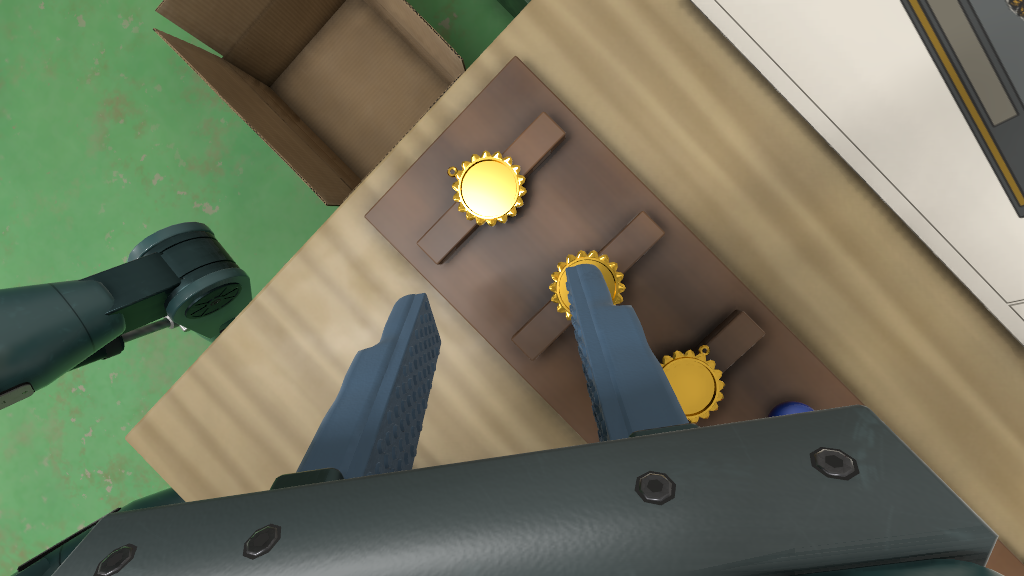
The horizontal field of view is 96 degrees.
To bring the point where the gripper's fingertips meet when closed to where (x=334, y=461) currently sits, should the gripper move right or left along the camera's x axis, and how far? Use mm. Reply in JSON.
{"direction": "left", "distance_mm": 30}

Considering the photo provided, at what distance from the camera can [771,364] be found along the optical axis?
8.05 inches

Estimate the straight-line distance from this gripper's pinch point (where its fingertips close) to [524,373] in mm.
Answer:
70

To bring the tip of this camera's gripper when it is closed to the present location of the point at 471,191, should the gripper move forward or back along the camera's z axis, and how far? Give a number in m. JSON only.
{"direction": "forward", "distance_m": 0.048}

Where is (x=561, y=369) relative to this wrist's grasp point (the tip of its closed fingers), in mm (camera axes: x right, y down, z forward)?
(26, 31, 60)

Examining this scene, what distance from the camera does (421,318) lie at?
0.14 metres

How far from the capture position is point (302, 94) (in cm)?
103.0

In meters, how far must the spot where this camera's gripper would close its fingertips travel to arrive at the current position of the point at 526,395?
0.08

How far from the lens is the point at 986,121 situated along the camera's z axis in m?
0.16

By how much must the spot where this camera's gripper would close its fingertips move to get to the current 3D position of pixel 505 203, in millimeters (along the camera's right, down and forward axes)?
(1, -42, 47)

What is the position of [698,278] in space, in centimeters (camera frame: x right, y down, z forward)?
(8.2, -0.4, 20.5)

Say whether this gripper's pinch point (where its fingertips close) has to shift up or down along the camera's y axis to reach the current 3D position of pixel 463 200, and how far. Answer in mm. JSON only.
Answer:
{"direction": "up", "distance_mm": 44}

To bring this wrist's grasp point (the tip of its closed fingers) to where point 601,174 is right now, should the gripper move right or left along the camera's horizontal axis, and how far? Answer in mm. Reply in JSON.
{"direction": "right", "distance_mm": 43}

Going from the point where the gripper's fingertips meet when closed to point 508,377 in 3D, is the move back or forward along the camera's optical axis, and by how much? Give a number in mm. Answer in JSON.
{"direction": "forward", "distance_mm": 70}

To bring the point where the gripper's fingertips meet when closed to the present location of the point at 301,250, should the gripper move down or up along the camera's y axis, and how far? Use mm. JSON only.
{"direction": "up", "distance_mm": 24}

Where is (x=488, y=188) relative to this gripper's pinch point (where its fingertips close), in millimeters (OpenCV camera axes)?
(-6, -49, 48)

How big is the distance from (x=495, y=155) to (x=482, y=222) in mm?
29

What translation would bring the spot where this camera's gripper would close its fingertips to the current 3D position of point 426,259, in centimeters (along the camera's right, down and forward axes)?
(-3.6, -1.9, 6.1)

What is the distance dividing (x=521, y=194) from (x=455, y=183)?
0.03 m

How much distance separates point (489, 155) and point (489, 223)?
0.03 metres
